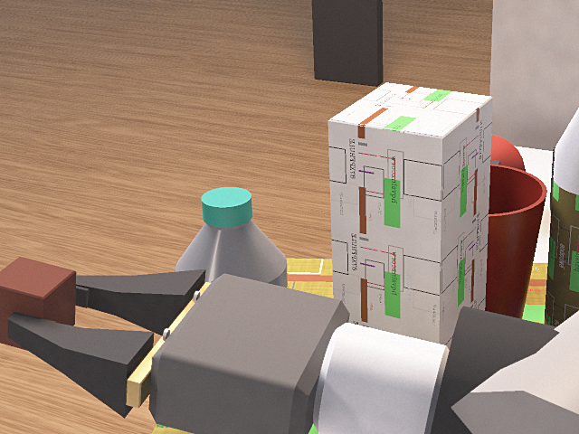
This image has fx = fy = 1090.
- the cube at (x=36, y=294)-to-box at (x=411, y=208) depth gap (centimetres): 17.6
- larger camera distance the surface at (x=99, y=321) or the surface at (x=491, y=211): surface at (x=99, y=321)
- real distance the surface at (x=491, y=211) to the box at (x=411, y=208) (centimetres): 17.6
- the surface at (x=61, y=379) → the cube at (x=36, y=294) length (centimetres): 193.1
- estimated depth of the surface at (x=407, y=241) (centimetres): 63.3
- z offset the surface at (x=61, y=379) from the surface at (x=558, y=319) (centimetres): 156.8
- the surface at (x=558, y=370) distance from viewpoint (centimetres): 37.3
- the surface at (x=107, y=127) observed depth (centimetres): 373.3
